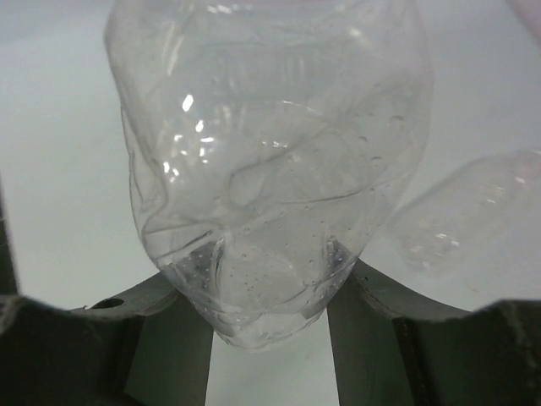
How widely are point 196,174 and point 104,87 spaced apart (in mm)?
143

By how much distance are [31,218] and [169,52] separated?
0.210 meters

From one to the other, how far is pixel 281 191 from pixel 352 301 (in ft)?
0.868

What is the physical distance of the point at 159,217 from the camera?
1.030ft

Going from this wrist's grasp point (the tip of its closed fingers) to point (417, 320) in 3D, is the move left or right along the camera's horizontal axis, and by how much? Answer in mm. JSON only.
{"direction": "right", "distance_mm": 23}

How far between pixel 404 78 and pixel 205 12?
0.845 ft

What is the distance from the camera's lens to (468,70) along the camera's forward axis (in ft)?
1.428

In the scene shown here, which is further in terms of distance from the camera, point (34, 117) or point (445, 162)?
point (445, 162)

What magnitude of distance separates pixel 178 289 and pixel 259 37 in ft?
1.169

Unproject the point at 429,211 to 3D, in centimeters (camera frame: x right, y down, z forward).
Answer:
(16.8, 0.7, 35.6)

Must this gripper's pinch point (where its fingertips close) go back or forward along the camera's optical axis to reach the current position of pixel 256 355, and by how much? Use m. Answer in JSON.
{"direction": "forward", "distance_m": 0.136}

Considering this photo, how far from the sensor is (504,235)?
1.180 ft

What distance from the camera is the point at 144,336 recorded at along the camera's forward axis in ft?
0.195

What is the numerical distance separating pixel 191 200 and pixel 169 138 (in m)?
0.070

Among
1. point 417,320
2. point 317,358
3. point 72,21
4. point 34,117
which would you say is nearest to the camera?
point 417,320

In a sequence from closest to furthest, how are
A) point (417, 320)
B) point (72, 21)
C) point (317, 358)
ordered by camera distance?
point (417, 320) → point (317, 358) → point (72, 21)

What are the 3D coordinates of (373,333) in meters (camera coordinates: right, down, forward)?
(0.021, 0.027, 0.070)

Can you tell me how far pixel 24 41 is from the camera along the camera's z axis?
0.356m

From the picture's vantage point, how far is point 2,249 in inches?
11.30

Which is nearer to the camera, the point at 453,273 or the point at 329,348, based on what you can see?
the point at 329,348

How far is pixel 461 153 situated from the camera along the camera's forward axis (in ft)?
1.275

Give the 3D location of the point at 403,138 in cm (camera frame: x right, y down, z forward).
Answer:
(15.9, -8.2, 40.5)

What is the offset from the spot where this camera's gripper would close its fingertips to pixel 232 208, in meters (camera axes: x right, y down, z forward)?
(-0.040, -0.014, 0.177)

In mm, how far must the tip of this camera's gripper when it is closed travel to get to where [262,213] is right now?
186

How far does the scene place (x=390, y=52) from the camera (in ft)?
1.419

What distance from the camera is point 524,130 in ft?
1.360

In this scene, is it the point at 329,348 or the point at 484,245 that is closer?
the point at 329,348
